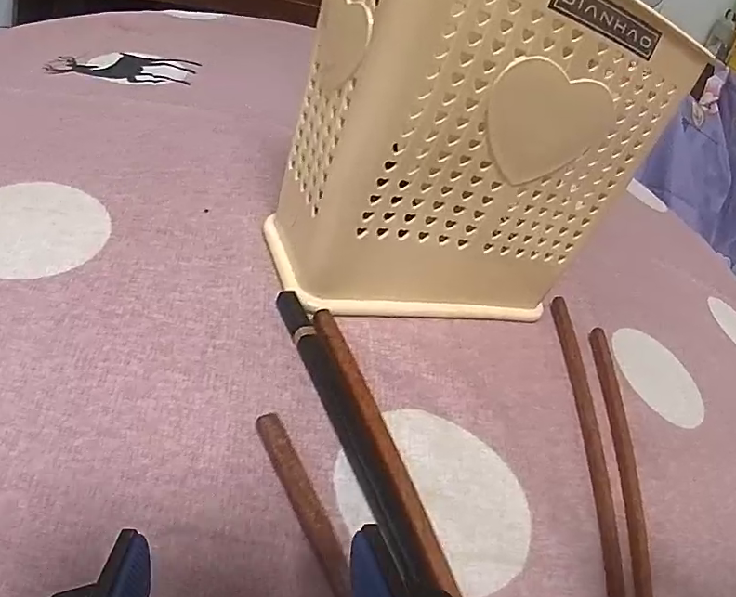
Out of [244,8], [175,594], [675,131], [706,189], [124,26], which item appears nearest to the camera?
[175,594]

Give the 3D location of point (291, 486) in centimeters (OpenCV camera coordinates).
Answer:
(-2.1, 5.4, 15.6)

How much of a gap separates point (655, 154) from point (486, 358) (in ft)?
2.333

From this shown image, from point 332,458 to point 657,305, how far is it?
280mm

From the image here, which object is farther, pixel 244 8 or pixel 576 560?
pixel 244 8

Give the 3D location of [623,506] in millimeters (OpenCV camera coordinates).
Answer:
(107, 78, 204)

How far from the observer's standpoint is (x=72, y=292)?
184mm

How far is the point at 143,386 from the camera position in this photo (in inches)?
6.51

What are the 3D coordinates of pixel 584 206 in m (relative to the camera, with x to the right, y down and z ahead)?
(0.092, -0.041, 0.228)

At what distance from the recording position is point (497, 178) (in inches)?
7.90

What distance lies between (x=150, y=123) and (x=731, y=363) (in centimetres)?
40.7

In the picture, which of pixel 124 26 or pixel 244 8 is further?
pixel 244 8

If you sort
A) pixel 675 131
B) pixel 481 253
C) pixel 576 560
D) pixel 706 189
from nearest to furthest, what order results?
pixel 576 560
pixel 481 253
pixel 675 131
pixel 706 189

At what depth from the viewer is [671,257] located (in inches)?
17.20

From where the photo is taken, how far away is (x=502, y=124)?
182 millimetres

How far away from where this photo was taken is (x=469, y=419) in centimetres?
20.6

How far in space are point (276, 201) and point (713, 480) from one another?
0.259 metres

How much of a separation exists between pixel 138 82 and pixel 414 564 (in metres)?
0.332

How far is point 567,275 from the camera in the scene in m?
0.324

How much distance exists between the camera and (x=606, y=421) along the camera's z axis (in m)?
0.239

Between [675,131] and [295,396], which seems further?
[675,131]

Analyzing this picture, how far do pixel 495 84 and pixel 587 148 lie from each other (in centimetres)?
5.4

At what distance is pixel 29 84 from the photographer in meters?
0.300
